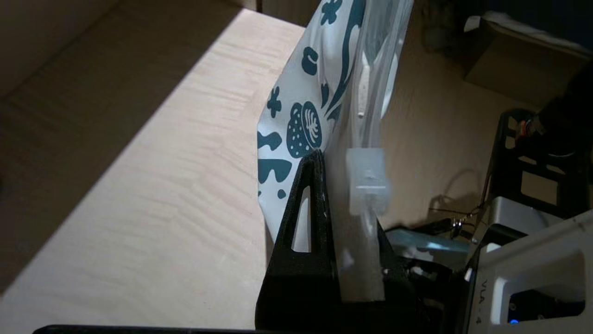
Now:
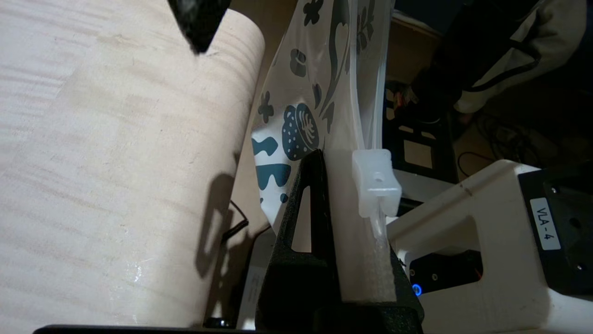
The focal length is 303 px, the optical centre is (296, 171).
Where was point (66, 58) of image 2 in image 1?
[251, 84]
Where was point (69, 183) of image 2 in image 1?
[247, 164]
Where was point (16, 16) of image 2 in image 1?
[228, 57]
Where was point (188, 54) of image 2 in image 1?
hidden
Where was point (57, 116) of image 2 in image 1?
[244, 121]
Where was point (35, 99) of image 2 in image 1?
[233, 110]
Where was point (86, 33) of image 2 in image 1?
[264, 67]
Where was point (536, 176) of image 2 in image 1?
out of view
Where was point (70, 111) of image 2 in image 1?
[251, 118]
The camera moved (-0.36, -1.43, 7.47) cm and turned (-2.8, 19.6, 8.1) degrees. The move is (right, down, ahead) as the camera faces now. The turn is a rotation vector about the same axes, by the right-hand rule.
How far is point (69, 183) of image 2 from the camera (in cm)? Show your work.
Same point in image 1: (247, 164)
Lens distortion: small
Corrected for the turn = (247, 164) rotated by (2.8, -19.6, -8.1) degrees = (128, 163)
Shift in x = 128 - 69 = 59 px
Pixels from centre = 128 - 296 = -168 px
Depth = (focal length · move right - pixels from centre · move ahead) / shift = (303 · (-0.36) - (-168) · 7.47) / 59 = (-109.08 - (-1254.96)) / 59 = 1145.88 / 59 = 19.4 cm
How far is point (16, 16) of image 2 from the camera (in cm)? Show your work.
Same point in image 1: (228, 57)
Lens distortion: small
Corrected for the turn = (228, 57) rotated by (2.8, -19.6, -8.1) degrees = (81, 40)
Shift in x = 81 - 16 = 65 px
Pixels from centre = 81 - 296 = -215 px
Depth = (focal length · move right - pixels from centre · move ahead) / shift = (303 · (-0.36) - (-215) · 7.47) / 65 = (-109.08 - (-1606.05)) / 65 = 1496.97 / 65 = 23.0 cm
